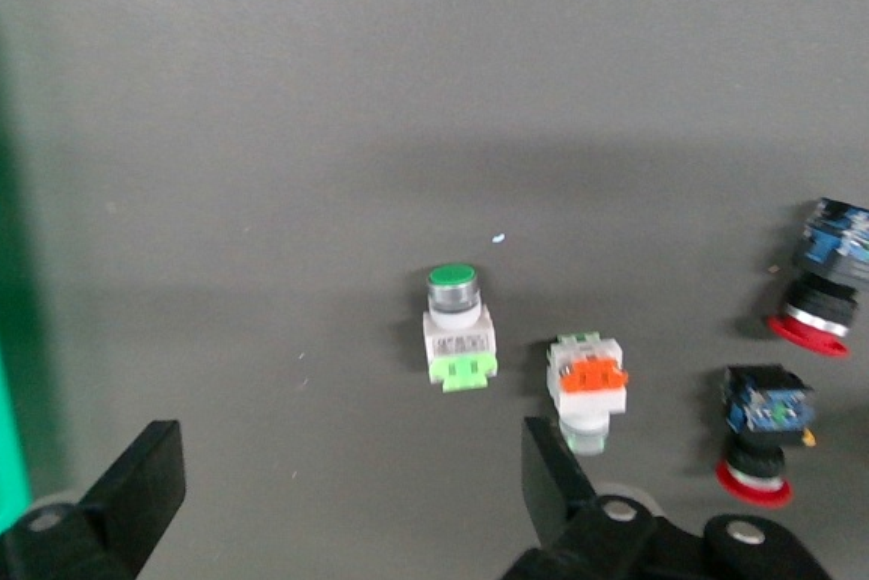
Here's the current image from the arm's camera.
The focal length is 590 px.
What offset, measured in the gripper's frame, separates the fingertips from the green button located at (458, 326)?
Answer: Right: 0.045 metres, then up: 0.004 metres, then forward: 0.139 metres
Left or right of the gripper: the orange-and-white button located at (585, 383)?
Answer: Right
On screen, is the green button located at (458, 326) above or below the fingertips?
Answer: Above
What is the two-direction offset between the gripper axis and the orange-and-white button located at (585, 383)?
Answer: Right: 0.114 metres, then down: 0.029 metres
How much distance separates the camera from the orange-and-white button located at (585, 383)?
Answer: 0.312 metres
